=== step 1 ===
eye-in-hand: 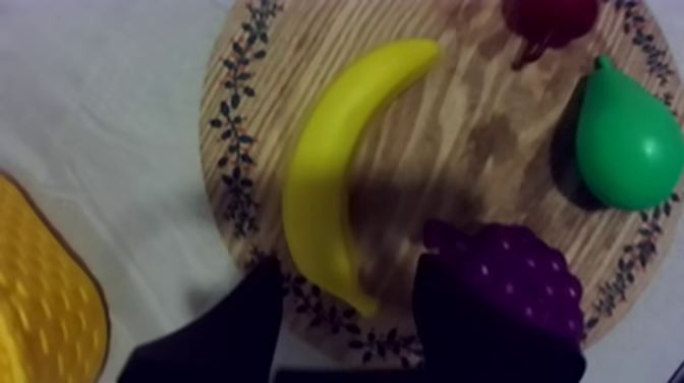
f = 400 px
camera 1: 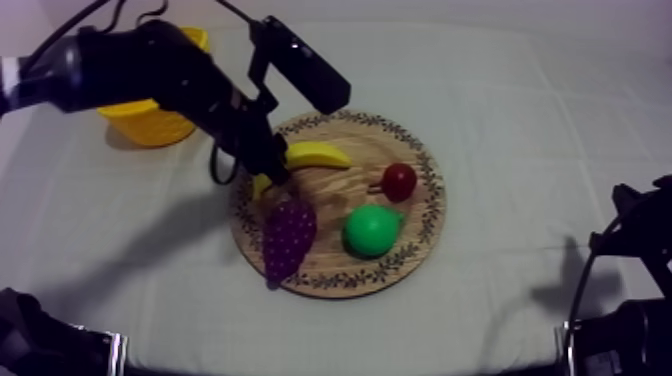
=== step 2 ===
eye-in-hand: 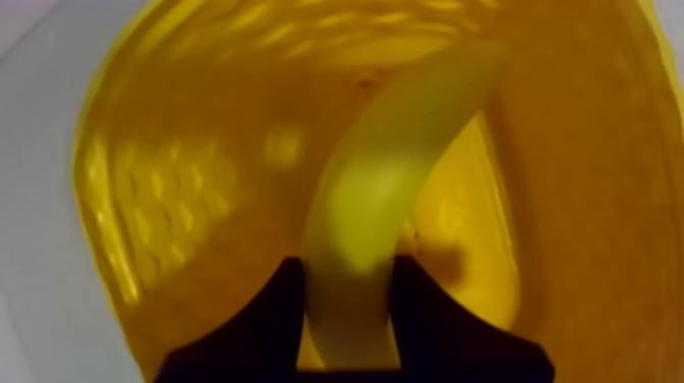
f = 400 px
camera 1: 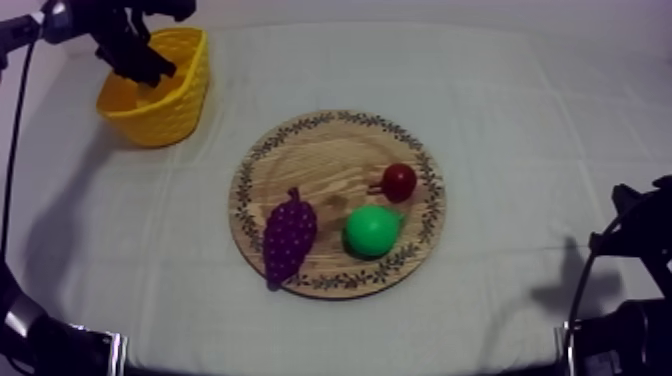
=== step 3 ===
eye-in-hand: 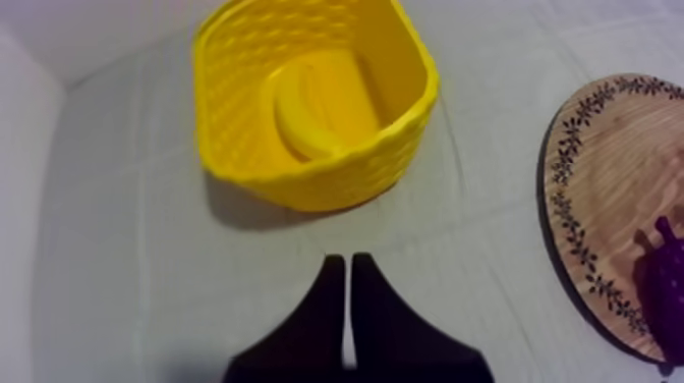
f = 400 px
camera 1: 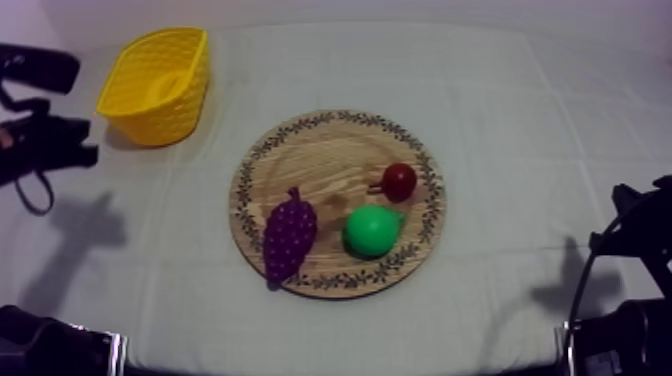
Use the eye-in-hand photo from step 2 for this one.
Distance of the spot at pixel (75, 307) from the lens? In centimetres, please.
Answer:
26 centimeters.
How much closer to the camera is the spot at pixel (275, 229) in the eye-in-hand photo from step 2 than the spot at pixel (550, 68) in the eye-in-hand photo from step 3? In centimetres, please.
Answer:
19 centimeters.
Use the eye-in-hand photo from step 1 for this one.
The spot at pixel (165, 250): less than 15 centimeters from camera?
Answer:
No.
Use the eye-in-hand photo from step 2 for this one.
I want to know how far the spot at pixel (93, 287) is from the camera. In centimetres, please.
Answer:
25 centimeters.
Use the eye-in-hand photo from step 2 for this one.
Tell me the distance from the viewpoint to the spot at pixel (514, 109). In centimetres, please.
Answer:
17 centimeters.
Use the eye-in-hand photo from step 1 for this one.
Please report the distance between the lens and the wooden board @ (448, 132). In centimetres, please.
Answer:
23 centimeters.
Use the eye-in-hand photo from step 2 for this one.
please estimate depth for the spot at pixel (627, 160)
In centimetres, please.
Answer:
11 centimeters.
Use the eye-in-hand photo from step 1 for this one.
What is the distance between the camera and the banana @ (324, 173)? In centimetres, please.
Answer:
20 centimeters.
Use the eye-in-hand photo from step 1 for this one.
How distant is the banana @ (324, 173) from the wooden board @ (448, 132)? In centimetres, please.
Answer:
8 centimeters.
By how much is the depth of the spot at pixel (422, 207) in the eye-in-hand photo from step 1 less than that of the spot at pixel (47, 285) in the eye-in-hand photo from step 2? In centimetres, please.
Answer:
4 centimeters.
